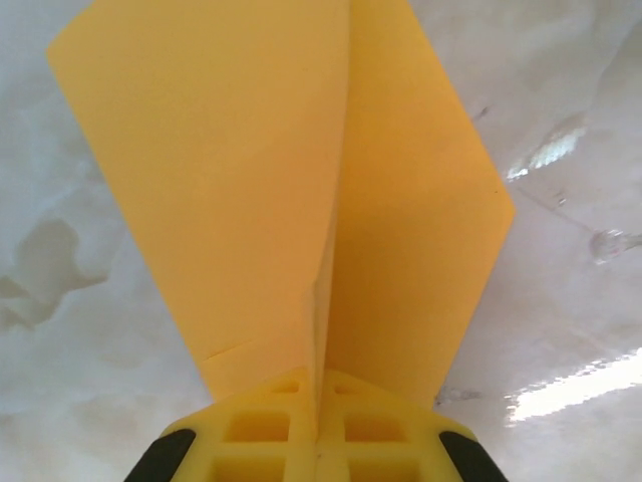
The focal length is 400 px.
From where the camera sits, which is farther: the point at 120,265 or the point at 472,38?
the point at 120,265

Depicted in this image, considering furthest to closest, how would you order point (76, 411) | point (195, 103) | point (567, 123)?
1. point (76, 411)
2. point (195, 103)
3. point (567, 123)

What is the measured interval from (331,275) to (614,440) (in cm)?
7.9

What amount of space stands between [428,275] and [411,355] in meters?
0.02

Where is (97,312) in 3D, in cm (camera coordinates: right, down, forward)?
(-6.9, 2.2, 12.5)

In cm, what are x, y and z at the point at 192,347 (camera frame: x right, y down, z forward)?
(-3.7, 3.1, 11.9)

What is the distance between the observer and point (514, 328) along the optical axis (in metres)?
0.10

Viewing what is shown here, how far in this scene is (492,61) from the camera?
0.305 feet

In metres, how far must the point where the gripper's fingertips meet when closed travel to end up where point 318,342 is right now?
0.02

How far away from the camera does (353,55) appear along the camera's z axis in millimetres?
100

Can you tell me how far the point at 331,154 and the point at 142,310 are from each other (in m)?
0.07

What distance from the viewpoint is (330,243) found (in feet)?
0.35

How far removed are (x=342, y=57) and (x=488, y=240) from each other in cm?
5.9

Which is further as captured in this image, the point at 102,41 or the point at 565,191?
the point at 102,41

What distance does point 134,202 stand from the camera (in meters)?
0.12

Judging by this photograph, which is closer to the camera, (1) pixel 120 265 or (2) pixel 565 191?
(2) pixel 565 191

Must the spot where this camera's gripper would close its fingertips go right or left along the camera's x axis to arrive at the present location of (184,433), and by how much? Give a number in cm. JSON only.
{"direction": "left", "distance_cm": 2.2}

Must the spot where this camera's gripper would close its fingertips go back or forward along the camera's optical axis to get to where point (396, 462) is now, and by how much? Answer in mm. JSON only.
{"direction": "back", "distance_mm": 36}

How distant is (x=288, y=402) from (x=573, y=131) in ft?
0.28

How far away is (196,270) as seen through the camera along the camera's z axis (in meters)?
0.12

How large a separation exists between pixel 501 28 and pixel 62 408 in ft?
0.56

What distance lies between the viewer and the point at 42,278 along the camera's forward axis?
0.13 metres

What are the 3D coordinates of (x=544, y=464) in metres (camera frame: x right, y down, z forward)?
(0.058, 0.056, 0.099)

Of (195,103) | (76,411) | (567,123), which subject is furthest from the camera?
(76,411)

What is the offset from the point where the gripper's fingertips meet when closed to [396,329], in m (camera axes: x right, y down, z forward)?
(0.021, -0.012, 0.011)

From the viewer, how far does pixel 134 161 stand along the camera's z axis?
116 millimetres

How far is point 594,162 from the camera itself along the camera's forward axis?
3.54 inches
